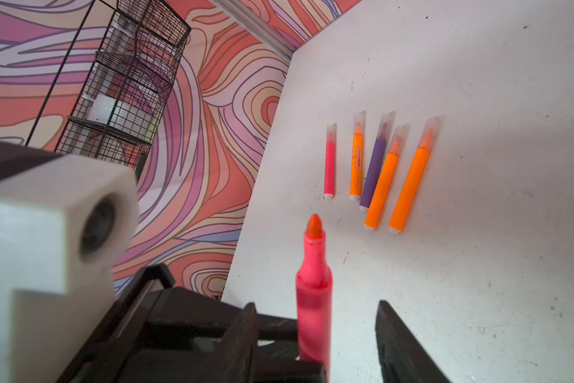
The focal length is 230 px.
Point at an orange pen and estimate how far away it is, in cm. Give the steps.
Location: (396, 226)
Endpoints: (393, 232), (435, 116)
Apparent span = √((435 - 393)² + (232 - 116)²) = 123 px
Real span ≈ 14.0 cm
Distance from the camera = focal length · real span / apparent span = 230 · 14.0 / 123 = 26.2 cm
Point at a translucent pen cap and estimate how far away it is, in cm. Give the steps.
Location: (433, 125)
Endpoints: (424, 148), (436, 116)
Apparent span = √((436 - 424)² + (148 - 116)²) = 34 px
Real span ≈ 4.1 cm
Distance from the camera = focal length · real span / apparent span = 230 · 4.1 / 34 = 27.7 cm
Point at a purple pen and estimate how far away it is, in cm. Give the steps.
Location: (386, 119)
Endpoints: (363, 210), (389, 112)
Apparent span = √((389 - 363)² + (210 - 112)²) = 101 px
Real span ≈ 13.8 cm
Distance from the camera = focal length · real span / apparent span = 230 · 13.8 / 101 = 31.4 cm
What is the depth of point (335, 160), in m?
0.406
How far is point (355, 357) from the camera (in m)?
0.271
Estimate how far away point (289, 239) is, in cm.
44.2
